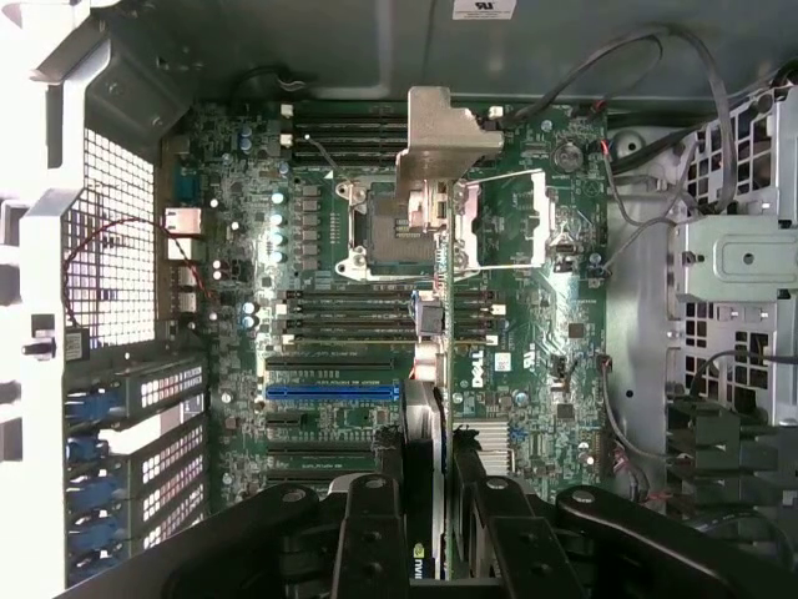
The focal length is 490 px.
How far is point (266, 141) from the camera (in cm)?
34.8
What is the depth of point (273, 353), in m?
0.350
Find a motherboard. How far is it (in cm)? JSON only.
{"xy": [328, 287], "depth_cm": 35.0}
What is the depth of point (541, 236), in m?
0.302
